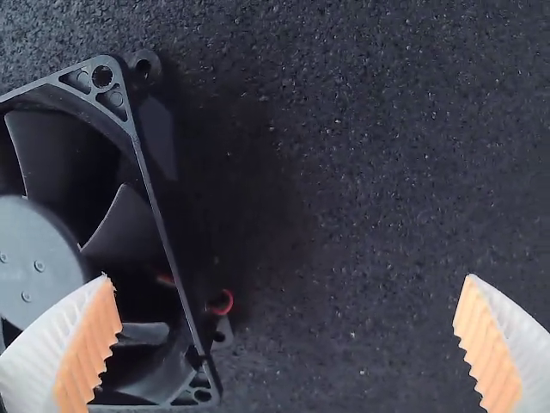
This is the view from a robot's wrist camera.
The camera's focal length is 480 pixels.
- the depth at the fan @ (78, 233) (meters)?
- approximately 0.106 m
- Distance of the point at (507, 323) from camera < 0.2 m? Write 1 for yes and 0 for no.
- 1
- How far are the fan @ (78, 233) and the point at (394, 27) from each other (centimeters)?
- approximately 9.6 cm
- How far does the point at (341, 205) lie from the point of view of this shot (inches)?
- approximately 5.2 in
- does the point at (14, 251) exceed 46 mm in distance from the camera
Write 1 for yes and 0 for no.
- 1
